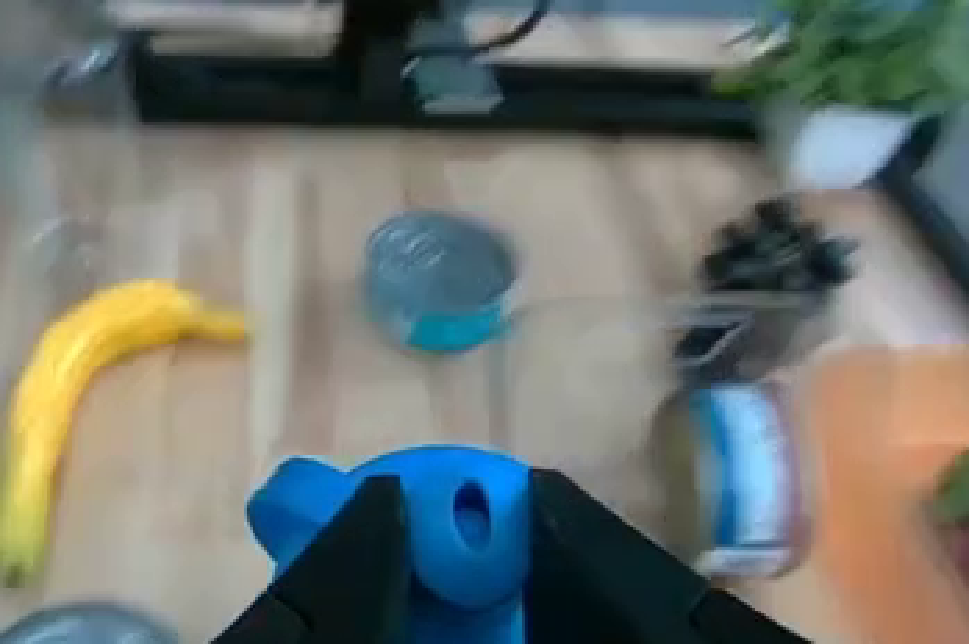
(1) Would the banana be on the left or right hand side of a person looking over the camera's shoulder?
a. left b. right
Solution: a. left
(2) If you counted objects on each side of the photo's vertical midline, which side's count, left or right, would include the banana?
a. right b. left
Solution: b. left
